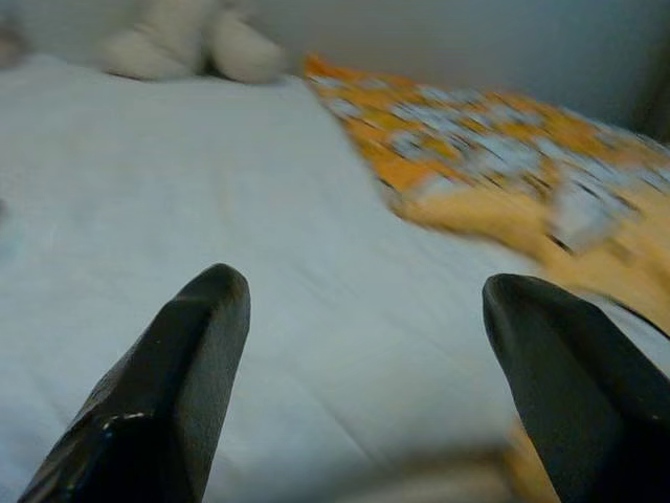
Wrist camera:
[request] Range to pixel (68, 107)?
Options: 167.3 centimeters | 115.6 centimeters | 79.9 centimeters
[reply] 79.9 centimeters
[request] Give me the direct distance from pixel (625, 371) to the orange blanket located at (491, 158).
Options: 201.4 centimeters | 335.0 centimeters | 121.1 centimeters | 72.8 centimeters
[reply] 72.8 centimeters
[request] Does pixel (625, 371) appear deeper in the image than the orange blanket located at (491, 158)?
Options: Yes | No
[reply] No
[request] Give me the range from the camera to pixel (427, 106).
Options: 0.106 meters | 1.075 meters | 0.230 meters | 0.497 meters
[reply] 1.075 meters
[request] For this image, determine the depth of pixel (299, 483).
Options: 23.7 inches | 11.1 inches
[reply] 11.1 inches
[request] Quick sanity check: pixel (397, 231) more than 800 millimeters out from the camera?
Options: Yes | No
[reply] No
